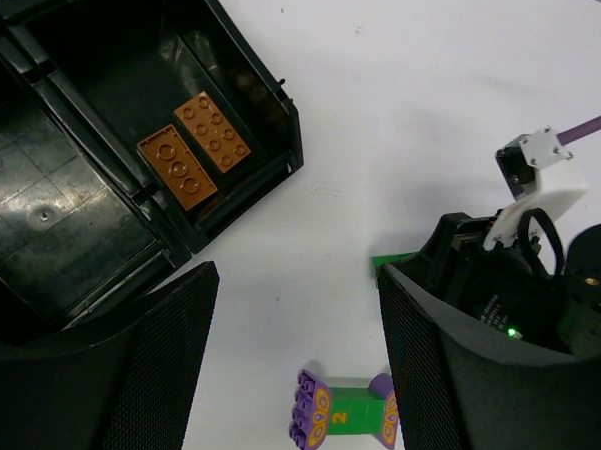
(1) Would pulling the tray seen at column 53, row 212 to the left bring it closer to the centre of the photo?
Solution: No.
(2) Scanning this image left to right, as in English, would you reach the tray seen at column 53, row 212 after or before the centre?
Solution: Before.
